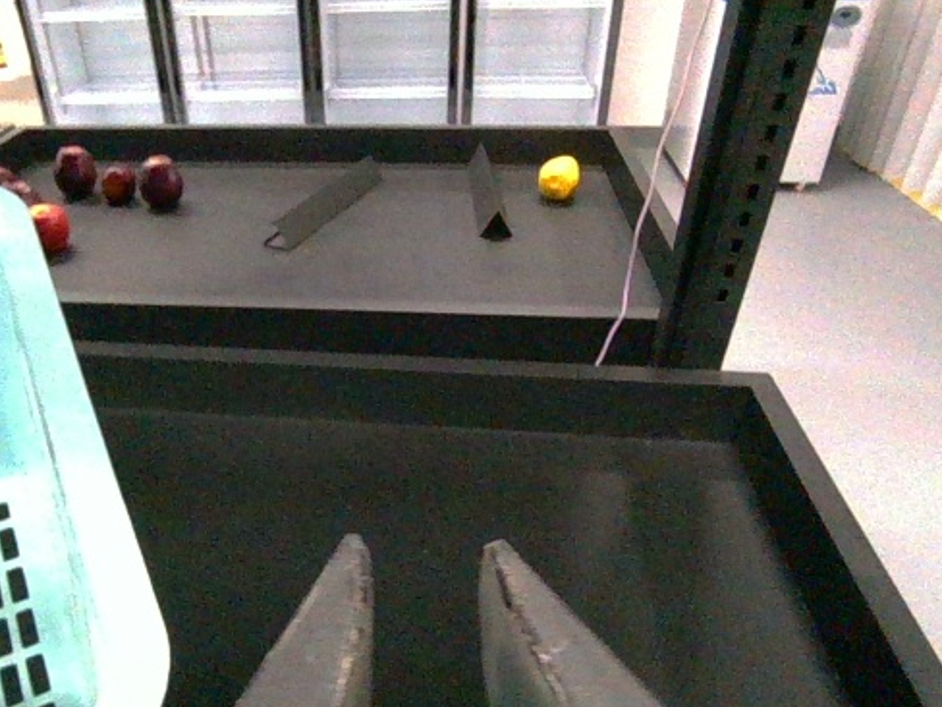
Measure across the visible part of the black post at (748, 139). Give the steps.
True span ≈ 7.3 cm
Endpoints: (702, 125), (787, 152)
Apparent span = √((787 − 702)² + (152 − 125)²) = 89 px
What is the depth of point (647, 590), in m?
0.63
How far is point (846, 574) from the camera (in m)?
0.56
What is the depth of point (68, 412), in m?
0.28
